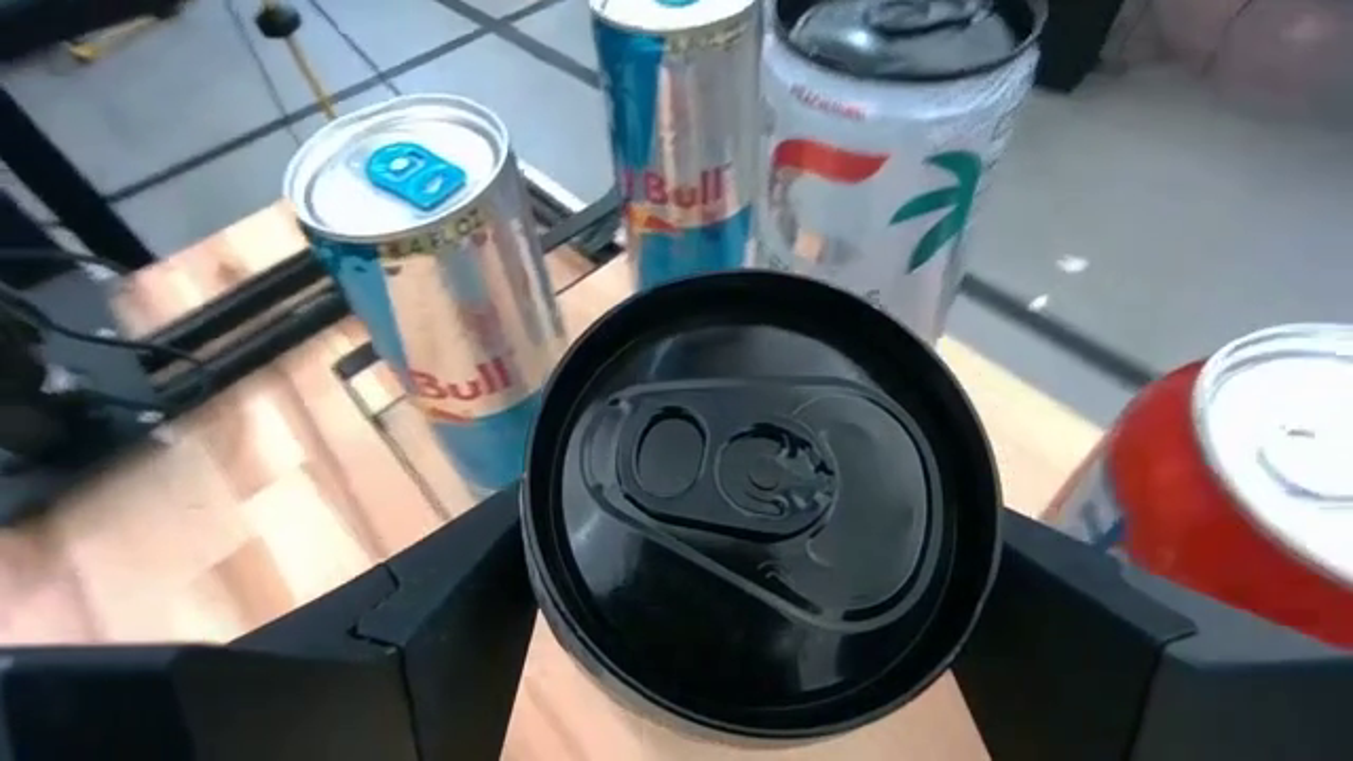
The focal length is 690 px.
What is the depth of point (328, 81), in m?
2.417
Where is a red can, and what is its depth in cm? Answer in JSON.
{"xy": [1210, 489], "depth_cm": 11.2}
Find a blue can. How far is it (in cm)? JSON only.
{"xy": [406, 193], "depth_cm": 15.3}
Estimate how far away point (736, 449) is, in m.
0.085
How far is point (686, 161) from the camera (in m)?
0.218
